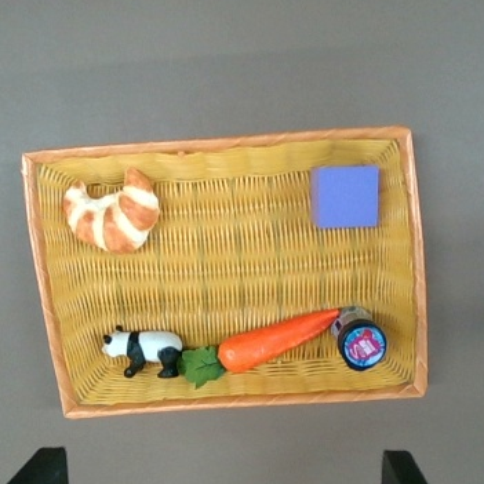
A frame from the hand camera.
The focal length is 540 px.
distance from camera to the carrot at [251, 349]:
58.9 centimeters.
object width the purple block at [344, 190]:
6.6 centimeters.
